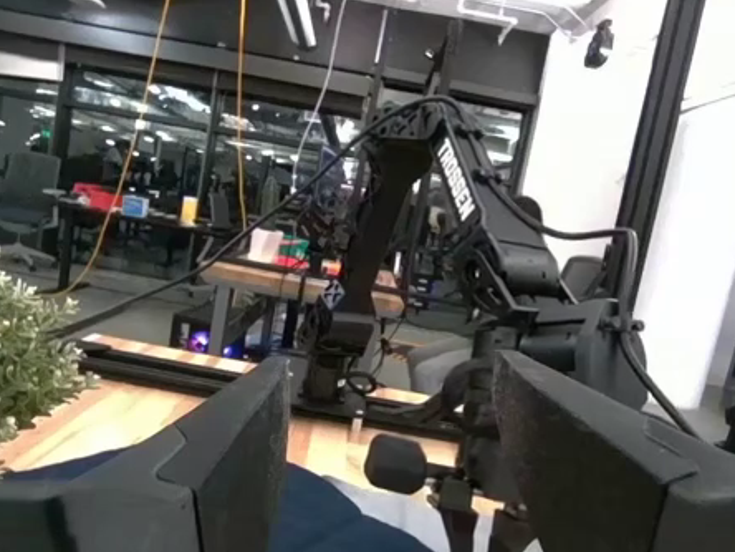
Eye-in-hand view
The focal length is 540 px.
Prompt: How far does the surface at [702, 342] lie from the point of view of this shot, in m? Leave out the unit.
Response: 3.76

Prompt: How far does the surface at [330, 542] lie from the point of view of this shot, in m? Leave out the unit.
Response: 0.44

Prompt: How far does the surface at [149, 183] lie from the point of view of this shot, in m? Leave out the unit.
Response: 4.19

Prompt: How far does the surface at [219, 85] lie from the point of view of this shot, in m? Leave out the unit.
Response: 4.19

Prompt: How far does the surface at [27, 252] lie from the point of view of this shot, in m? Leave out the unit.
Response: 4.02

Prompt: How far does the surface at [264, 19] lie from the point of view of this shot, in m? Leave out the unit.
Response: 4.15

